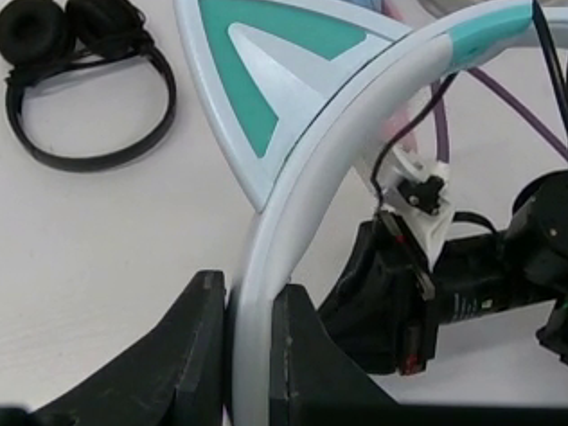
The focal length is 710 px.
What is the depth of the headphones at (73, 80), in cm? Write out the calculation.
Actual size ≈ 14.2 cm
Opposite edges: (6, 99), (162, 56)
Size in the image = √((162 − 6)² + (99 − 56)²) = 162 px
Distance = focal length × actual size / size in the image = 710 × 14.2 / 162 = 62.2 cm
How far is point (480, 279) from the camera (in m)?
0.467
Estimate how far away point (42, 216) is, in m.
0.601
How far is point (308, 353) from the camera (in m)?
0.100
